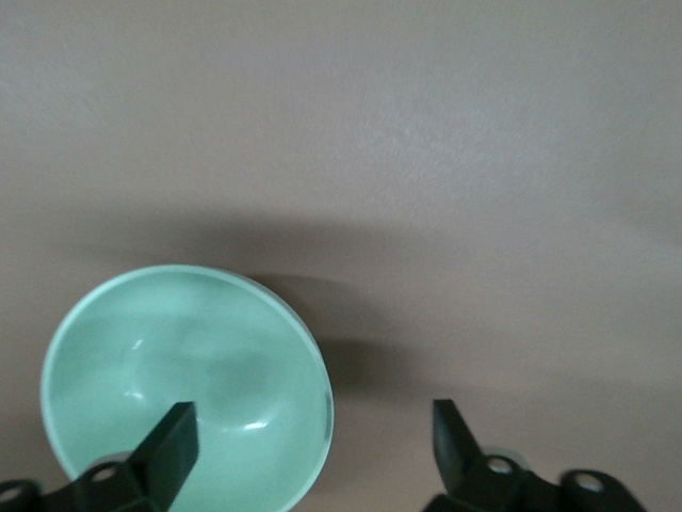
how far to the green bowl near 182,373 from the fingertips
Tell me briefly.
Something like 0.104 metres.
